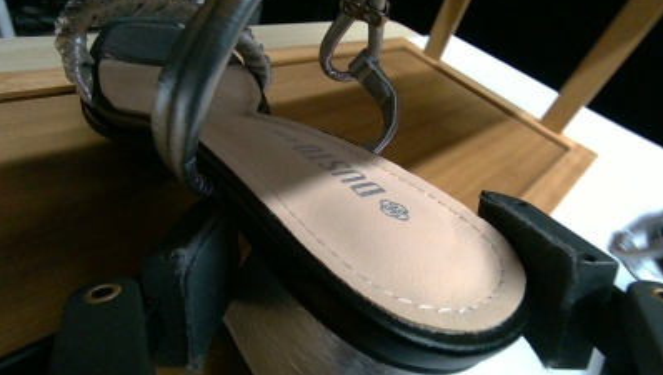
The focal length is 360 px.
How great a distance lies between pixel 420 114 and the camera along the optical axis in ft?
0.942

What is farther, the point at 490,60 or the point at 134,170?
the point at 490,60

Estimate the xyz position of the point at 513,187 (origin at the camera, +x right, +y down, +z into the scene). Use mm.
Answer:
(123, 0, 245)

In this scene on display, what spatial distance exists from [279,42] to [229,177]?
29.0cm

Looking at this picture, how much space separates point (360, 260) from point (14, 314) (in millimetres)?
115

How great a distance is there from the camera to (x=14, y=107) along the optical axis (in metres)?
0.169

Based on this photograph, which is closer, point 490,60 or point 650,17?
point 650,17

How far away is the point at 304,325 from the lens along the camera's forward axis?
72 mm

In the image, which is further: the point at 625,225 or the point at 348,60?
the point at 348,60

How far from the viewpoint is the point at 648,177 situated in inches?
12.98

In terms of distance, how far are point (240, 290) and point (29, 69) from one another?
214 millimetres

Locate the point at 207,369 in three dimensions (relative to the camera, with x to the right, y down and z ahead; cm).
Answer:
(-3.4, 5.0, 9.9)

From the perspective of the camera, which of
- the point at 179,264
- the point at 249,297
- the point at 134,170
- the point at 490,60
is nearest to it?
the point at 179,264

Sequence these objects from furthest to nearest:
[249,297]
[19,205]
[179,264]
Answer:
[19,205] > [249,297] > [179,264]

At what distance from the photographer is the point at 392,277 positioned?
6.4cm

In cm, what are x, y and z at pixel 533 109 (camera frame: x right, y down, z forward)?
(20.6, -8.0, 37.1)

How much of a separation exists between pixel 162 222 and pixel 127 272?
0.025 metres

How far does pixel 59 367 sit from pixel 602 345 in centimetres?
8.8

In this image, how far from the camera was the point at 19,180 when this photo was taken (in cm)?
14.2

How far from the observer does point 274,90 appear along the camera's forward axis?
0.252 meters

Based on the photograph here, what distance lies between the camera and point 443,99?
12.62 inches

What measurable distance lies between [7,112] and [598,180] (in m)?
0.392

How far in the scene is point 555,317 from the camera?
70 millimetres
